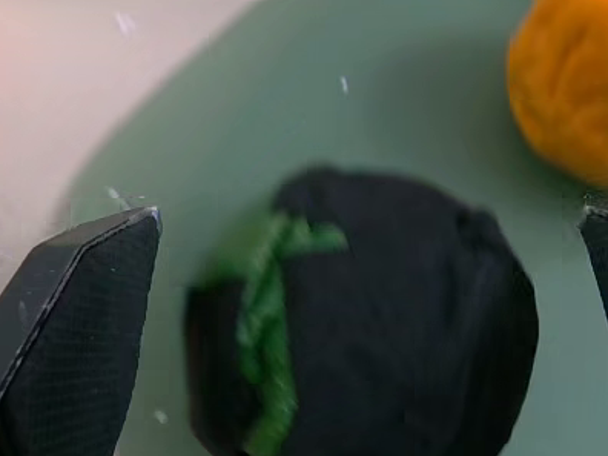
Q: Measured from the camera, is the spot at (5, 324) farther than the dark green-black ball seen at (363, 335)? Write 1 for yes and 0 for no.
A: 0
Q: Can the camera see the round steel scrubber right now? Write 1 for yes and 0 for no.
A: 0
